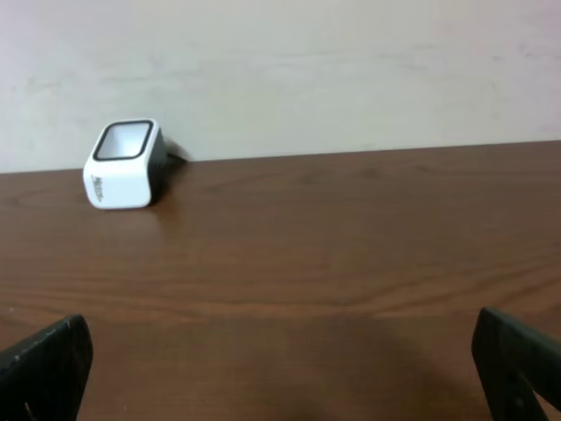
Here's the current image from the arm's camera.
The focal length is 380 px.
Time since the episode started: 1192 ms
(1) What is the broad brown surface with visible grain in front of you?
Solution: A wooden tabletop
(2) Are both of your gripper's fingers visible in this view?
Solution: Yes, a dark finger shows at each lower corner.
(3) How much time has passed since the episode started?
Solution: 1192 ms have passed since the episode started.
(4) How long would a straight line from the spot @ (x=123, y=164) to the pale wall @ (x=374, y=59) be (m)?
Solution: 0.371m
(5) What's the depth to the spot @ (x=123, y=164) (m)?
Solution: Its depth is about 0.479m.
(6) Who's closer to the camera, pixel (x=444, y=260) or the pale wall @ (x=374, y=59)?
Solution: The nearer one is pixel (x=444, y=260).
(7) Who is nearer to the camera, pixel (x=306, y=43) or pixel (x=264, y=359)?
Solution: Pixel (x=264, y=359).
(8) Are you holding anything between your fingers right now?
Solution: No, the space between your fingers is empty.
